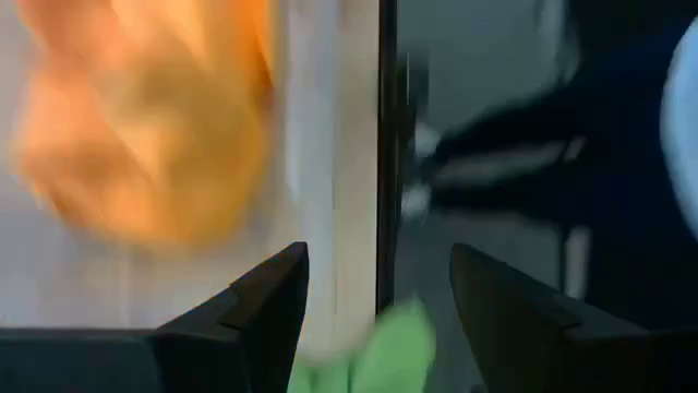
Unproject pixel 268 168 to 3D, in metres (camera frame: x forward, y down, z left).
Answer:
(0.334, -0.029, 0.078)

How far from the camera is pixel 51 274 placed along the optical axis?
26.4 cm

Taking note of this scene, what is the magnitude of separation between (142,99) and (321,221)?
20.0 cm

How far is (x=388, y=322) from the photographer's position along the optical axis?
0.36 m

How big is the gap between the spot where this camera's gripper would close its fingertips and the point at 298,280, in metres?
0.03

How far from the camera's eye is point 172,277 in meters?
0.30

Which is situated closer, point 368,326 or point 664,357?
point 664,357

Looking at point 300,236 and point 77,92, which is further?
point 300,236

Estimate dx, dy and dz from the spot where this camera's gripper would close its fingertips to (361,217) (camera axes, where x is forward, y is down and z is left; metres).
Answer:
(0.263, 0.000, 0.000)

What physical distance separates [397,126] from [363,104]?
4.3 centimetres

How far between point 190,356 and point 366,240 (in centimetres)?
33.9

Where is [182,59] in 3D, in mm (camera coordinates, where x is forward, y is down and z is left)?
(181, -72, 87)

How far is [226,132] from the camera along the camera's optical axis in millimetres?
214

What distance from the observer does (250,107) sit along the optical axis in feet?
0.71

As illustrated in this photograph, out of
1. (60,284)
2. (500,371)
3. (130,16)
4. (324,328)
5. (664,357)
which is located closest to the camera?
(664,357)

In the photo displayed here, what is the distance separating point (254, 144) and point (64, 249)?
0.575 feet

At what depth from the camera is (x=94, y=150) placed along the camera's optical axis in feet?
0.66

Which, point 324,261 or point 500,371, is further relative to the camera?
point 324,261

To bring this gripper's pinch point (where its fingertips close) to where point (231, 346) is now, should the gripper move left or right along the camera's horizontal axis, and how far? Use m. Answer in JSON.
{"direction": "left", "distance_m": 0.028}

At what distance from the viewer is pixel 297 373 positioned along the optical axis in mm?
338

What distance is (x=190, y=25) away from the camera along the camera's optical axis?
0.18 meters

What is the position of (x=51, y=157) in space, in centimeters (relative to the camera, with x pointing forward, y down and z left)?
(20.0, -2.4, 17.2)

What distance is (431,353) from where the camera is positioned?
1.192 feet

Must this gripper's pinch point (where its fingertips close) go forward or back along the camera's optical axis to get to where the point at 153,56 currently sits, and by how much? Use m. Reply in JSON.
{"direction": "forward", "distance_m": 0.067}

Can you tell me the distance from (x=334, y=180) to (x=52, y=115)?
22.5 centimetres

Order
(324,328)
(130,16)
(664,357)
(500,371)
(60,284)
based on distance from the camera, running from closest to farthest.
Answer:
(664,357), (500,371), (130,16), (60,284), (324,328)

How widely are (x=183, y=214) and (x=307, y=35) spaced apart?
22.2 cm
